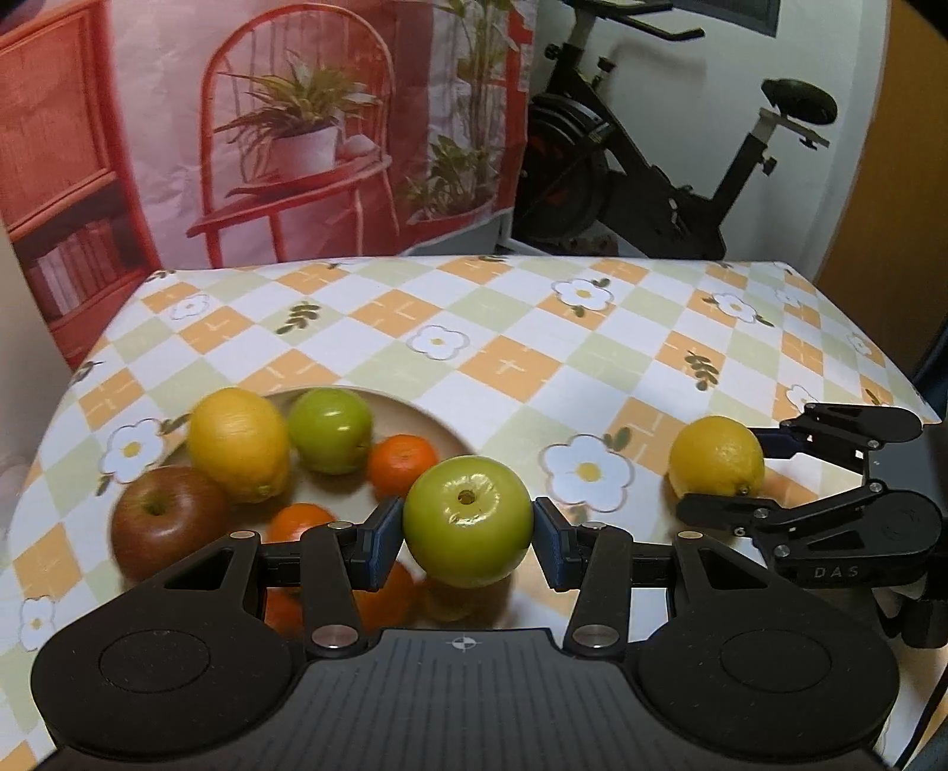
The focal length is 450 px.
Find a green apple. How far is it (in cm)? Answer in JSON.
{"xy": [467, 519], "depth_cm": 13.4}
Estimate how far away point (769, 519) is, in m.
0.160
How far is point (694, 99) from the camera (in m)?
1.019
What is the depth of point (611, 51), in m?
1.087
